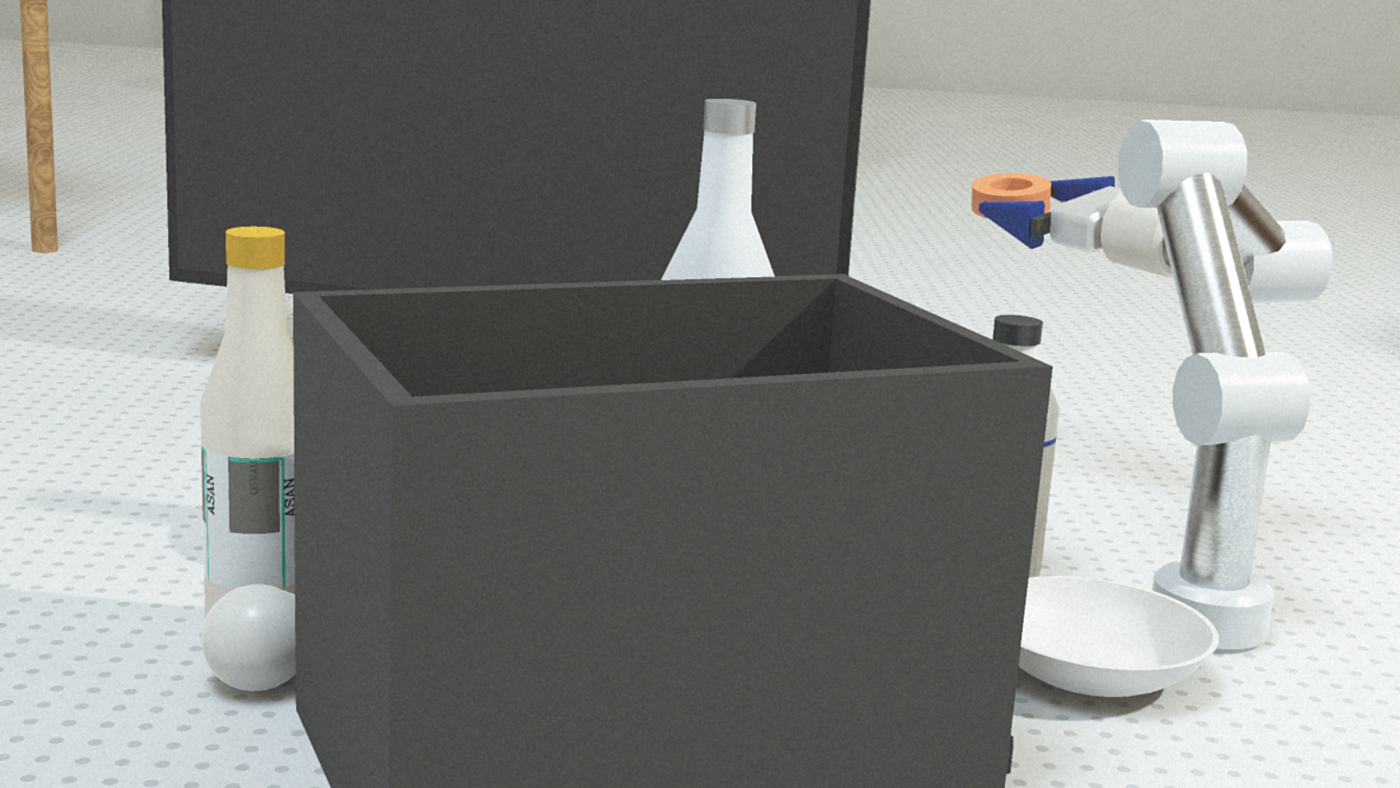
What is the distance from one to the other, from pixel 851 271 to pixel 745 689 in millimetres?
1372

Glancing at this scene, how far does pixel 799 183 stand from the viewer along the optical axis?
134.9cm

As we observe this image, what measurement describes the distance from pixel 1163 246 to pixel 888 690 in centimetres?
51.2

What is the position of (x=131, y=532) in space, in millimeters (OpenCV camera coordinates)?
(-368, 90, 1121)

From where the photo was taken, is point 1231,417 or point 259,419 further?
point 1231,417

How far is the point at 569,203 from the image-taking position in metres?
1.395

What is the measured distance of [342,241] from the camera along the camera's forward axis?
1.447m

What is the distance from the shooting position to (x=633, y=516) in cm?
71.2

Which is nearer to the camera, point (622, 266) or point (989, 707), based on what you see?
point (989, 707)

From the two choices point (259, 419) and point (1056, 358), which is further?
point (1056, 358)

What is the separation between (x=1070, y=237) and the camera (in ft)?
4.015

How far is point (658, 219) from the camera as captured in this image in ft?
4.533

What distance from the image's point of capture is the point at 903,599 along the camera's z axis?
77.8cm

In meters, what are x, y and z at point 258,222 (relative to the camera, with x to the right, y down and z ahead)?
(-0.372, -0.144, 1.460)

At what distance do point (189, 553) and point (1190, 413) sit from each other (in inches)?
24.46

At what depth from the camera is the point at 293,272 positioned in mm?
1464

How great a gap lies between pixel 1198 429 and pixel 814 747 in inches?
14.26

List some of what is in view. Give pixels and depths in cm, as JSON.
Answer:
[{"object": "bottle", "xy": [250, 427], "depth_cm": 91.4}, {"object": "monitor", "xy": [501, 134], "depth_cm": 139.3}]
